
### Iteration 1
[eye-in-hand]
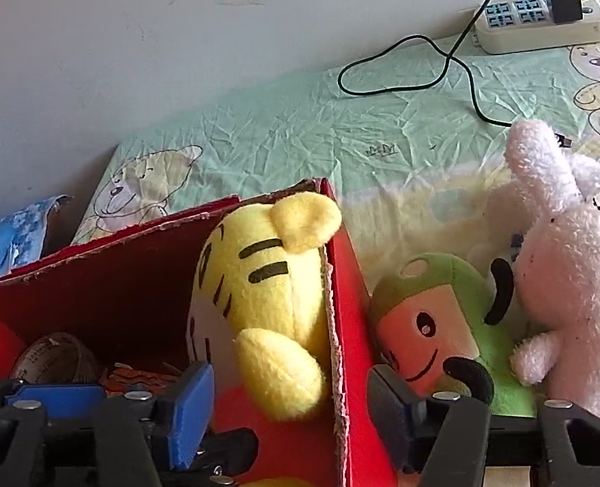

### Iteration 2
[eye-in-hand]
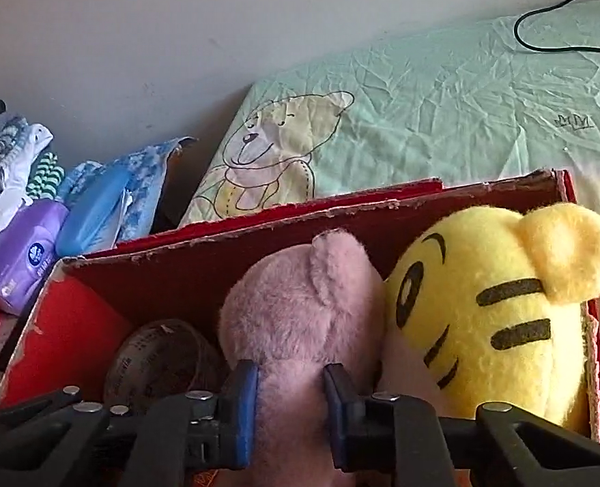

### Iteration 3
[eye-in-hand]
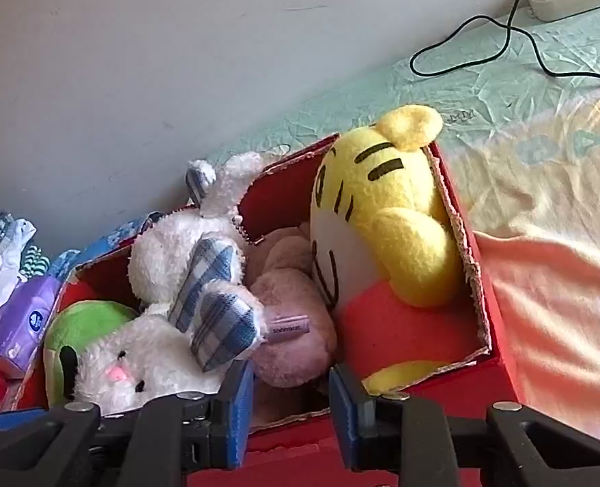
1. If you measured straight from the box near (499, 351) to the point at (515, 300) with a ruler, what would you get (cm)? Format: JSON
{"value_cm": 18.0}
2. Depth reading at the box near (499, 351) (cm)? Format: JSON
{"value_cm": 15.1}
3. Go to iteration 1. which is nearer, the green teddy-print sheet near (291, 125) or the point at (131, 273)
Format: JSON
{"value": "point at (131, 273)"}
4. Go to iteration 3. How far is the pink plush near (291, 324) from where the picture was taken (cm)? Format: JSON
{"value_cm": 21.2}
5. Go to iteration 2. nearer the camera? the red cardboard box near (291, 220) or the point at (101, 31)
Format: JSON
{"value": "red cardboard box near (291, 220)"}
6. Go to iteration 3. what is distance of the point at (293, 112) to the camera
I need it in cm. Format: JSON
{"value_cm": 73.8}
